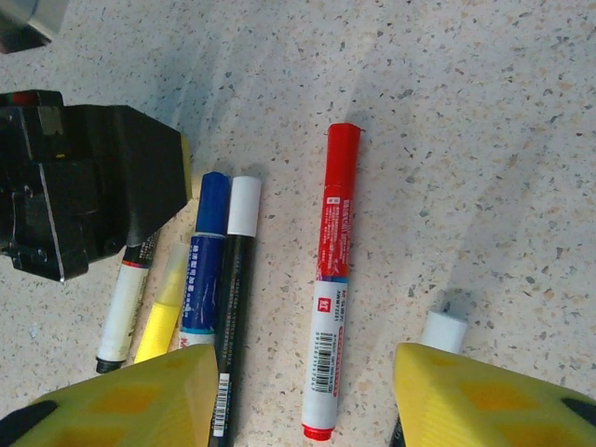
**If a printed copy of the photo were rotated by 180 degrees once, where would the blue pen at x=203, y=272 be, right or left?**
right

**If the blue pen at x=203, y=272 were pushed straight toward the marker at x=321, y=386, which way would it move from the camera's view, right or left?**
right

